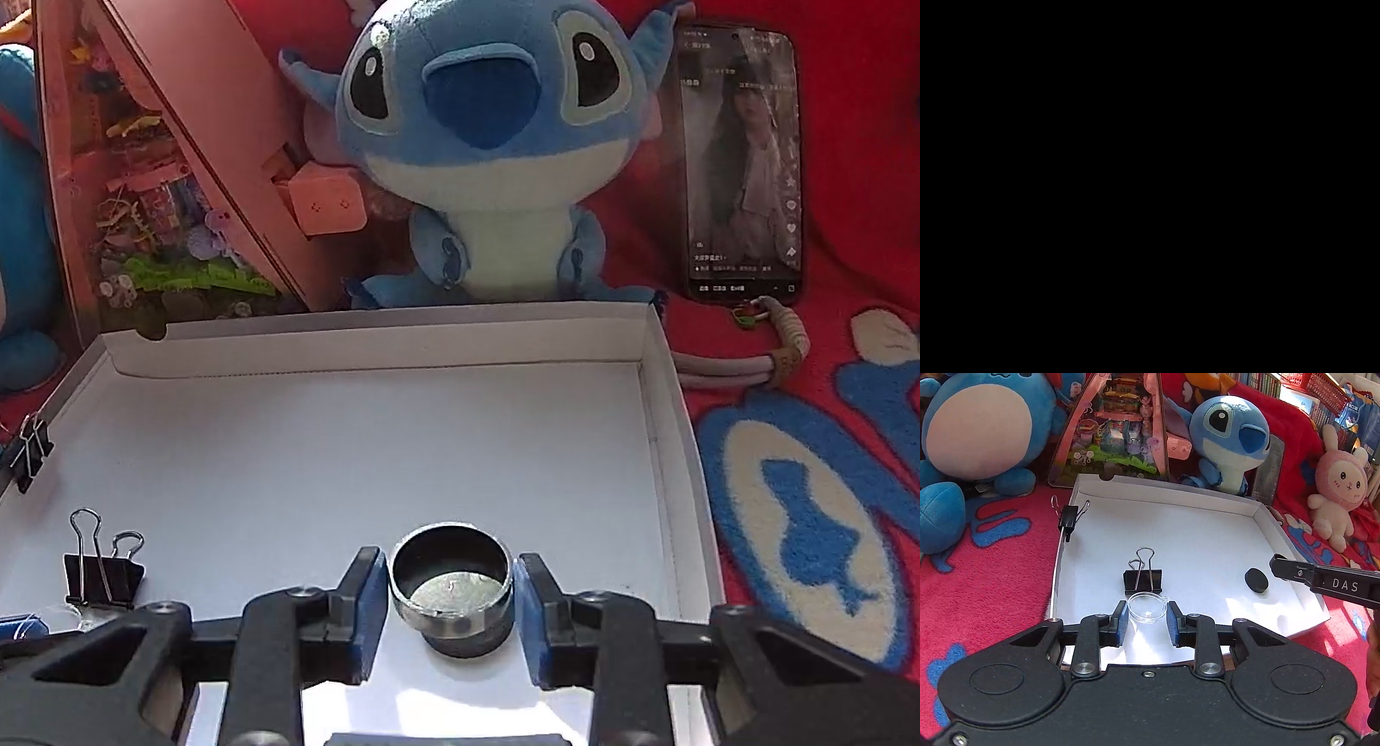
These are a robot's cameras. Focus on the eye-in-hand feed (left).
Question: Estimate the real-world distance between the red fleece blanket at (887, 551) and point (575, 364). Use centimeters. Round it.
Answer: 17 cm.

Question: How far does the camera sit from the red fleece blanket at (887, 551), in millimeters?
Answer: 202 mm.

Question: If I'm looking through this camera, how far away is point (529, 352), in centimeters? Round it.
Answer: 31 cm.

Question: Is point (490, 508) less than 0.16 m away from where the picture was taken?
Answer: No.

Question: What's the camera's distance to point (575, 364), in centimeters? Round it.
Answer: 30 cm.

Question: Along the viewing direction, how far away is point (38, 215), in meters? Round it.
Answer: 0.32 m.

